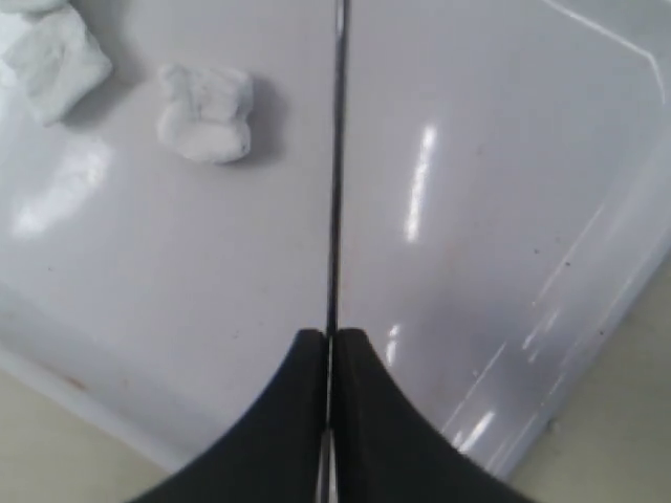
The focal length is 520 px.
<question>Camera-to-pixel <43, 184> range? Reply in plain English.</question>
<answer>Pixel <43, 184> sits about 6.4 inches away.</answer>
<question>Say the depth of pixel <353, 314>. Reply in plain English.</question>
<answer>Around 6.3 inches.</answer>
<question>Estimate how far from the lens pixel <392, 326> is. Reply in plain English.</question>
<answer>Close to 6.3 inches.</answer>
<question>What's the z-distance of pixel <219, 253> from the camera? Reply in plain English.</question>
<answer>Estimated at 6.3 inches.</answer>
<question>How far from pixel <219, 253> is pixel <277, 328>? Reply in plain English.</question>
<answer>I'd say 1.2 inches.</answer>
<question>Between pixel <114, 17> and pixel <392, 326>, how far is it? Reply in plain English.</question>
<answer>The distance is about 4.9 inches.</answer>
